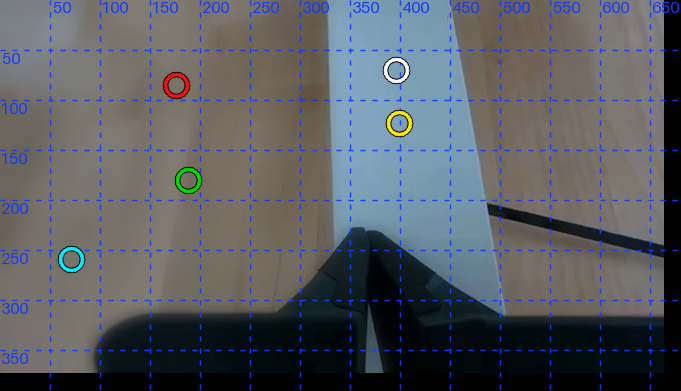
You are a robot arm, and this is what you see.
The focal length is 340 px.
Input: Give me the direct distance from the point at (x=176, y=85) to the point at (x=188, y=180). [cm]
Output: 8.9 cm
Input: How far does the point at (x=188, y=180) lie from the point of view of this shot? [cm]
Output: 21.9 cm
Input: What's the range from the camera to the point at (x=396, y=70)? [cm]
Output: 12.7 cm
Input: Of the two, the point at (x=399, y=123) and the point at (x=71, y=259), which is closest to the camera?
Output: The point at (x=399, y=123)
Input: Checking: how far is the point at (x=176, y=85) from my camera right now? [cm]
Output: 25.9 cm
